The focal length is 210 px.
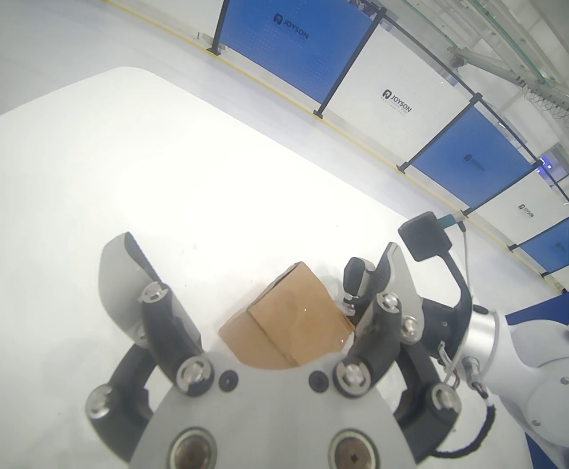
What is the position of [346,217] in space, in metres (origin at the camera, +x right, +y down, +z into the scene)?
(0.151, -0.036, 0.462)

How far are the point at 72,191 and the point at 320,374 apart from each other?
12.32 inches

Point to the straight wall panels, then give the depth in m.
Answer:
(285, 45), 2.279 m

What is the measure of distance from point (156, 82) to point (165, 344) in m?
0.548

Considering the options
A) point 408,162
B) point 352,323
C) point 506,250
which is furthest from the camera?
point 506,250

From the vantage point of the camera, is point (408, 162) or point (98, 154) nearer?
point (98, 154)

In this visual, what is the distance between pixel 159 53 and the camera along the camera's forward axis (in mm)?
1913

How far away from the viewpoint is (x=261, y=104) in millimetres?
2231

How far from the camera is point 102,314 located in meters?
0.184

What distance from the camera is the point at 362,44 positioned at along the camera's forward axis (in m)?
2.123

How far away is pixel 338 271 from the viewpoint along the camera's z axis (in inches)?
14.09

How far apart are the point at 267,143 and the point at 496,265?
3996mm

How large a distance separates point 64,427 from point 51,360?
0.051 m

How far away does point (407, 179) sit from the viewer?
3.046m

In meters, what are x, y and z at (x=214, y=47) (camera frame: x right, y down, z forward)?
(-0.746, -2.230, 2.429)

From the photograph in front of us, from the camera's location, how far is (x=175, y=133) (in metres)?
0.365

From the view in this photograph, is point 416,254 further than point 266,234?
No

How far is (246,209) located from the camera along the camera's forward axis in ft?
1.120
